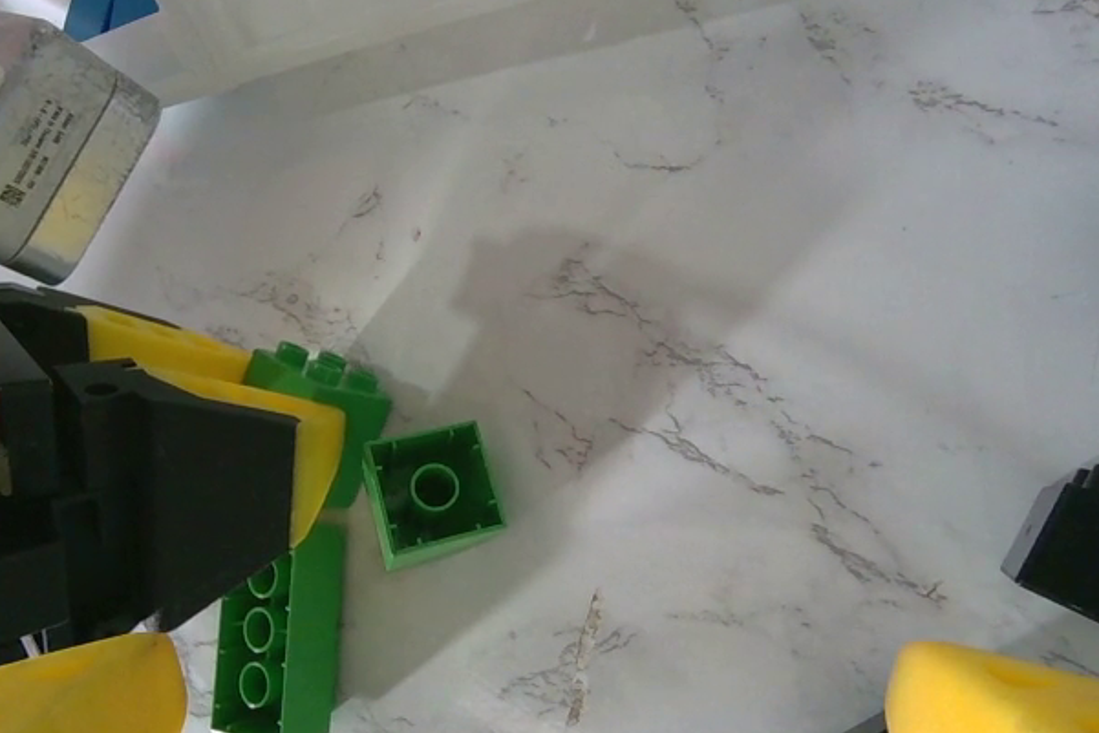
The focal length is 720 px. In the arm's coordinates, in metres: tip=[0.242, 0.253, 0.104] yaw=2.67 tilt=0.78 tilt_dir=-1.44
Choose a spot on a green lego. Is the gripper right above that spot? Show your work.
Green lego: pixel (428, 479)
Going straight down, the gripper lands at: (725, 615)
Offset right in the picture ≈ -0.075 m
Offset up in the picture ≈ 0.033 m
Picture right, in the arm's axes = (cos(yaw), sin(yaw)) = (cos(2.67), sin(2.67)) = (-0.891, 0.454)
Picture up, in the arm's axes = (-sin(yaw), cos(yaw)) = (-0.454, -0.891)
Move = offset right × picture right + offset up × picture up = -0.075 × (-0.891, 0.454) + 0.033 × (-0.454, -0.891) = (0.052, -0.063) m
Goal = tip + move = (0.242, 0.253) + (0.052, -0.063) = (0.294, 0.190) m
Distance to move = √(0.052² + (-0.063)²) = 0.082 m
Lined up (within 0.02 m)? 0.082 ≥ 0.02, so no
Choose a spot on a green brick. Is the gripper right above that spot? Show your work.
Green brick: pixel (322, 379)
Going straight down, the gripper lands at: (725, 615)
Offset right in the picture ≈ -0.111 m
Offset up in the picture ≈ 0.064 m
Picture right, in the arm's axes = (cos(yaw), sin(yaw)) = (cos(2.67), sin(2.67)) = (-0.891, 0.454)
Picture up, in the arm's axes = (-sin(yaw), cos(yaw)) = (-0.454, -0.891)
Move = offset right × picture right + offset up × picture up = -0.111 × (-0.891, 0.454) + 0.064 × (-0.454, -0.891) = (0.070, -0.107) m
Goal = tip + move = (0.242, 0.253) + (0.070, -0.107) = (0.312, 0.146) m
Distance to move = √(0.070² + (-0.107)²) = 0.128 m
Lined up (within 0.02 m)? 0.128 ≥ 0.02, so no
